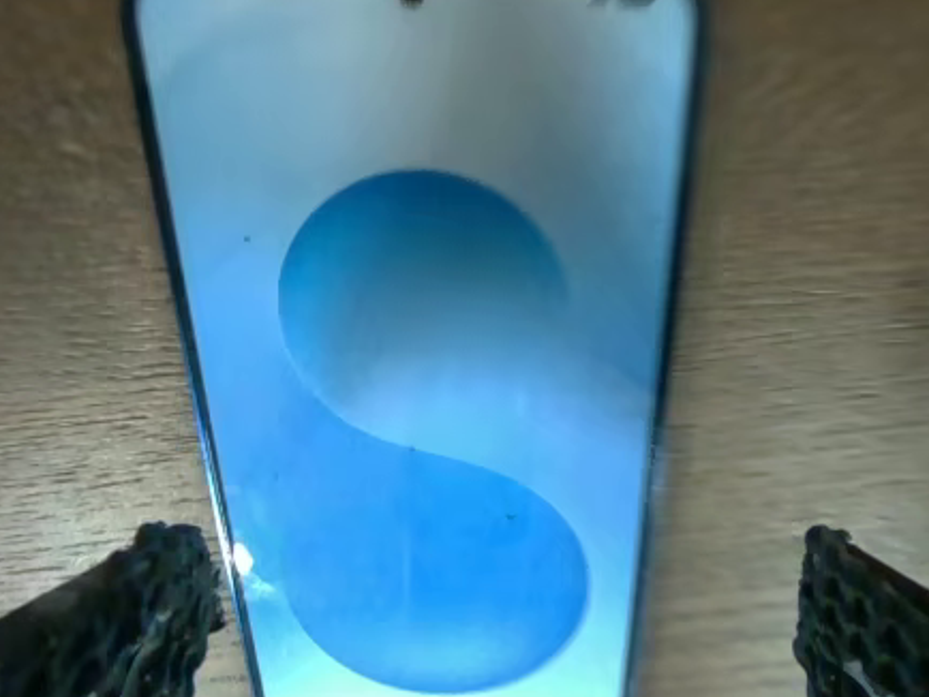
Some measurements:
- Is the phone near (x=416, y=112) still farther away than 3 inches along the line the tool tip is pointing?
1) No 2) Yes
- 1)
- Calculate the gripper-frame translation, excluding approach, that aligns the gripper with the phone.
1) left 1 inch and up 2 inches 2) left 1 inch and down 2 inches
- 1)
